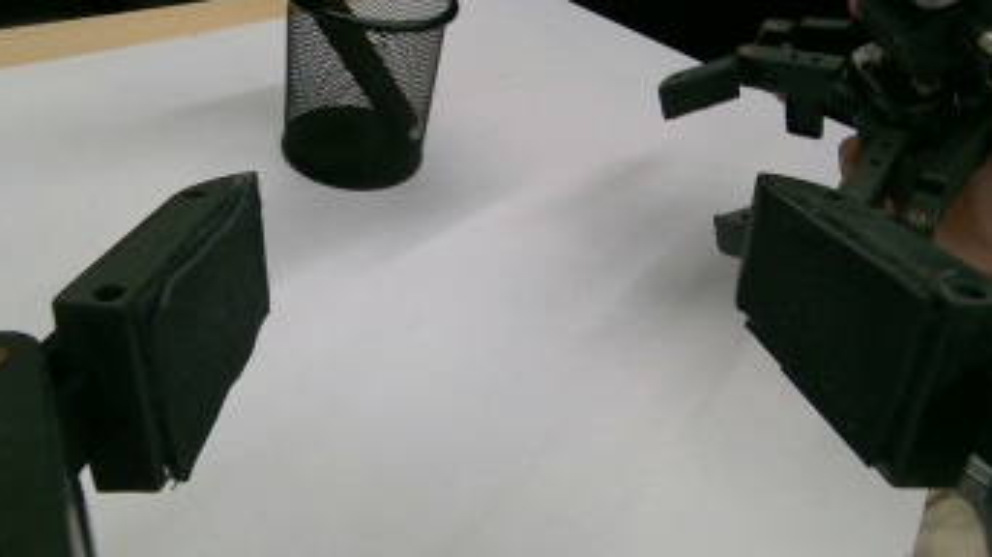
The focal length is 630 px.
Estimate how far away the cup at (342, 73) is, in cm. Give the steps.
True size ≈ 7.5 cm
Opposite edges: (289, 72), (437, 75)
Apparent size = √((437 - 289)² + (75 - 72)²) = 148 px
Distance from the camera = focal length × true size / apparent size = 630 × 7.5 / 148 = 31.9 cm
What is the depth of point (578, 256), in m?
0.341
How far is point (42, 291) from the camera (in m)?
0.255
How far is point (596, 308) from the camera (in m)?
0.311
